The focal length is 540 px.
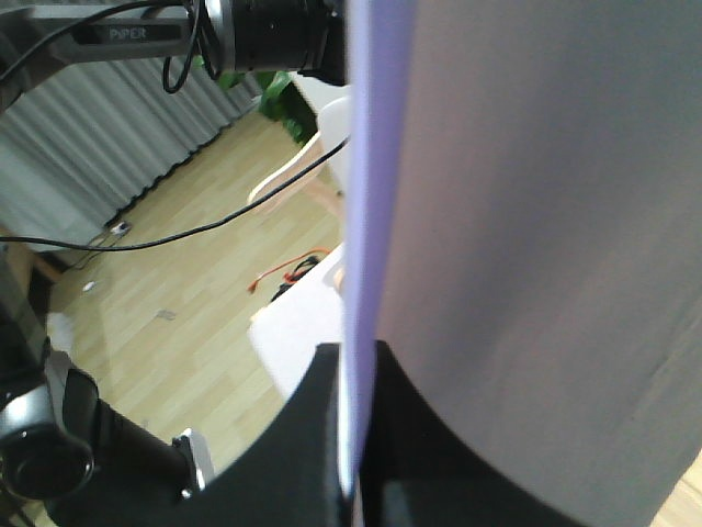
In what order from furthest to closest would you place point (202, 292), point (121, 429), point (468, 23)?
1. point (202, 292)
2. point (121, 429)
3. point (468, 23)

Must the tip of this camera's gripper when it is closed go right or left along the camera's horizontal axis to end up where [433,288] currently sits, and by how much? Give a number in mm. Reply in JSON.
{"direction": "right", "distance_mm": 21}

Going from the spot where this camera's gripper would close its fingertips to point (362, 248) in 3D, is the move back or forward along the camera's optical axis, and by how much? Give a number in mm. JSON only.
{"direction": "back", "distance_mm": 25}

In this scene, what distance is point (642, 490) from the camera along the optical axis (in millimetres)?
201

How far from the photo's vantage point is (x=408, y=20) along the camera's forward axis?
11.9 centimetres

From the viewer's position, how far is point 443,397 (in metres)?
0.152

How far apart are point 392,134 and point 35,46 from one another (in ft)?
0.933

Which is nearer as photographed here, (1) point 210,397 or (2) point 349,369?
(2) point 349,369

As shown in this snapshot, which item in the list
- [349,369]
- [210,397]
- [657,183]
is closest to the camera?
[349,369]

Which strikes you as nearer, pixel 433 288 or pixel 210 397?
pixel 433 288

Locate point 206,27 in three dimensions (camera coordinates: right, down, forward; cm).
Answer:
(-9.1, -13.9, 34.8)

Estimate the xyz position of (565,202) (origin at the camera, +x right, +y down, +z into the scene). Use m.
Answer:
(0.060, -0.012, 0.153)

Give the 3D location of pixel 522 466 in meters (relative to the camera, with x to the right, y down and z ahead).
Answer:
(0.055, 0.070, 0.176)

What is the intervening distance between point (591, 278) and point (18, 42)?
0.321 meters

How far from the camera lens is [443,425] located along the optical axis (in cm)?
8.6

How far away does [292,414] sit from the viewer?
8.7 centimetres

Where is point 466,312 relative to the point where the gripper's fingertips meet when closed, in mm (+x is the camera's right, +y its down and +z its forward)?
(31, -13, 26)

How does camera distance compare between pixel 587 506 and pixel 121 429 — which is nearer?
pixel 587 506

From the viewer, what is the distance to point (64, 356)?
19.10 inches

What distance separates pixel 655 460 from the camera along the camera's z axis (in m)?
0.198

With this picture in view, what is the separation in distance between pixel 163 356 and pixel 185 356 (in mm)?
182

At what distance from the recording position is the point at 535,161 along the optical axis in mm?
148

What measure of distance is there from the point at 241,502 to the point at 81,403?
1.522 feet

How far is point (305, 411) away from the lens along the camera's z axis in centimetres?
8.7

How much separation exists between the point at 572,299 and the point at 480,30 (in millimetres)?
81

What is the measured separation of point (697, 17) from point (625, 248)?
0.211ft

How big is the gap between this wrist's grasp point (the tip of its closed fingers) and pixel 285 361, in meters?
0.956
